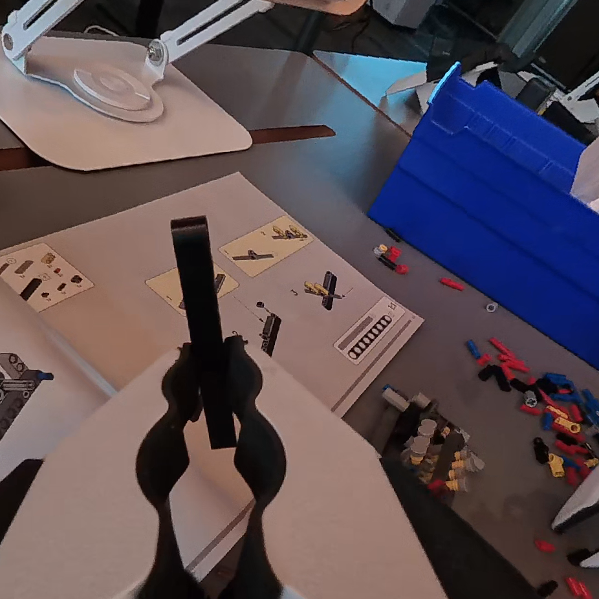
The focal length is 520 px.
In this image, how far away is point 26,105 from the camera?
0.378 meters

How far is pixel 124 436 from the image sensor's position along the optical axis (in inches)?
3.67

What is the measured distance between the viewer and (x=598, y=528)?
351 millimetres

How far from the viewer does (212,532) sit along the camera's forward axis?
0.180m

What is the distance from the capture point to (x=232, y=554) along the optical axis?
0.665 ft

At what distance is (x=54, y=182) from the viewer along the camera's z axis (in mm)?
337

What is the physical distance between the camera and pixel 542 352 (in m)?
0.497

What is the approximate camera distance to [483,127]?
0.655 metres

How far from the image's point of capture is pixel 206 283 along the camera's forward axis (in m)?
0.122
